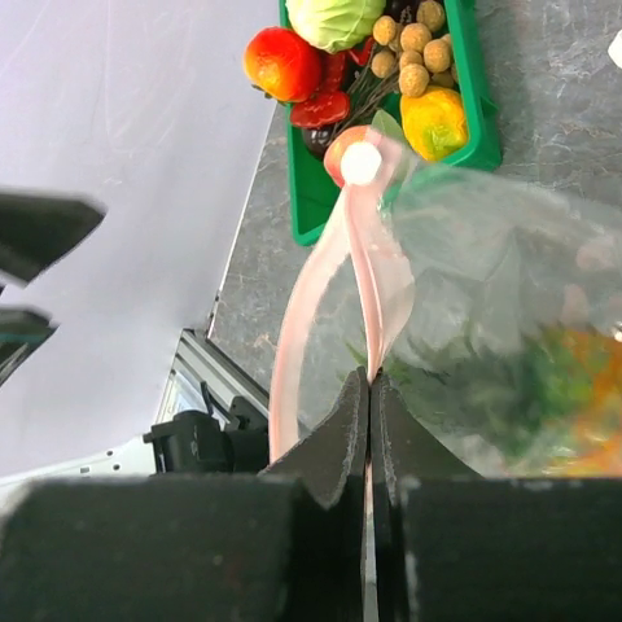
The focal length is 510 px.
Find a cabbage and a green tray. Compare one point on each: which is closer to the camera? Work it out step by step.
Cabbage: pixel (333, 25), depth ≈ 46.5 cm
Green tray: pixel (312, 193), depth ≈ 59.1 cm
Depths: 46.5 < 59.1
Closer to the camera: cabbage
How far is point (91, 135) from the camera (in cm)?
66.7
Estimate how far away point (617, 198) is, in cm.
38.8
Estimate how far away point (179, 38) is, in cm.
69.6
